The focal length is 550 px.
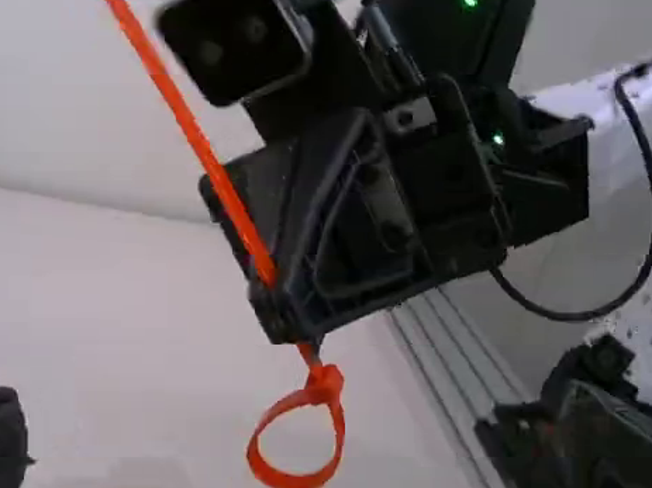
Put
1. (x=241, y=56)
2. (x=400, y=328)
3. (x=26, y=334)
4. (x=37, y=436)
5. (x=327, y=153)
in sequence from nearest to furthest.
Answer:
(x=327, y=153), (x=241, y=56), (x=37, y=436), (x=26, y=334), (x=400, y=328)

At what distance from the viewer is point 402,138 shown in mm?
194

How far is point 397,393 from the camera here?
0.676m

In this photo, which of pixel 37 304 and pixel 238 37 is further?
pixel 37 304

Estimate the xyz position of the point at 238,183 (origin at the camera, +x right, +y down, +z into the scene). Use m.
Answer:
(-0.029, -0.020, 0.180)

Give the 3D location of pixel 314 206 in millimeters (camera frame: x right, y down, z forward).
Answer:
(-3, -10, 143)

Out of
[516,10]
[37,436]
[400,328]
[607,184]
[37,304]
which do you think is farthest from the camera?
[400,328]

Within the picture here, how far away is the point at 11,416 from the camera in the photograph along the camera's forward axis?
89mm

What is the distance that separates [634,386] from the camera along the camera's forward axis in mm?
442

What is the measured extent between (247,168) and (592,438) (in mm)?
125

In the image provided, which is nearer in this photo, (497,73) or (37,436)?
(497,73)

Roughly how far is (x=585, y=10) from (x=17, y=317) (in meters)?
0.951

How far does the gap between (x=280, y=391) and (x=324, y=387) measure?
1.631ft

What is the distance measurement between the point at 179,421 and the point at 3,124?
1.874 feet

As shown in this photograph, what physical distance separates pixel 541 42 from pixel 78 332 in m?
0.830

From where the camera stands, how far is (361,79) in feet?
0.645

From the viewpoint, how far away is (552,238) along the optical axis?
117.8 centimetres

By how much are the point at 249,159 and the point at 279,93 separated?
0.114 feet

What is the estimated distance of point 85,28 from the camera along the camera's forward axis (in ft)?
2.520

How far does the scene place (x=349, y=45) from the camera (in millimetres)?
192

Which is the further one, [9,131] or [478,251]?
[9,131]

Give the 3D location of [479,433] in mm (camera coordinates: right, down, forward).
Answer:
(161, 200, 600)

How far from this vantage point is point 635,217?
1027 millimetres
